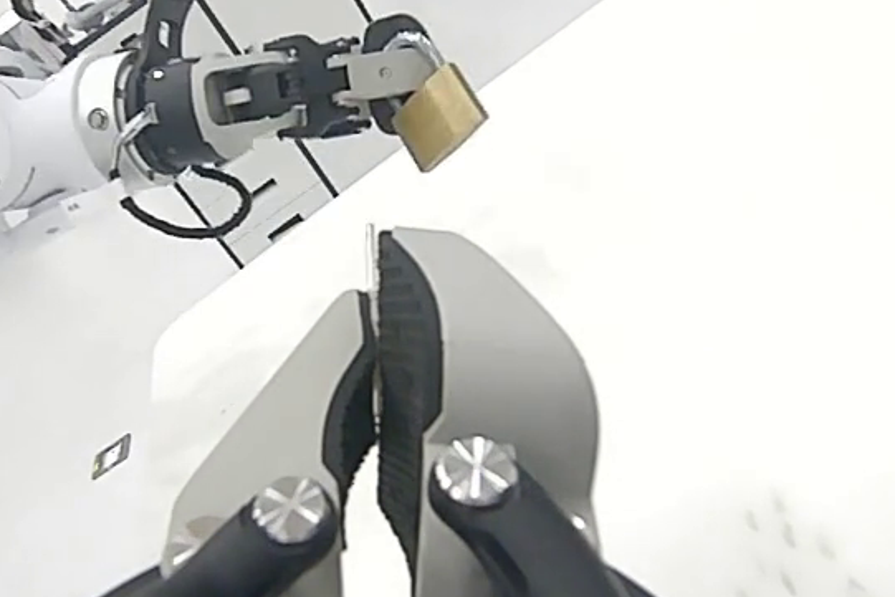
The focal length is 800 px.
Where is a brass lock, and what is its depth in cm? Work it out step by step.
Location: (439, 114)
Opposite edges: (405, 144), (472, 88)
Size in pixels = √((472 − 405)² + (144 − 88)²) = 87 px
True size ≈ 4.1 cm
Distance from the camera = focal length × true size / size in pixels = 800 × 4.1 / 87 = 37.7 cm
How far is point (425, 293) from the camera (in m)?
0.111
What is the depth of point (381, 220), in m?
0.608
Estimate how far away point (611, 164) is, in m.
0.472
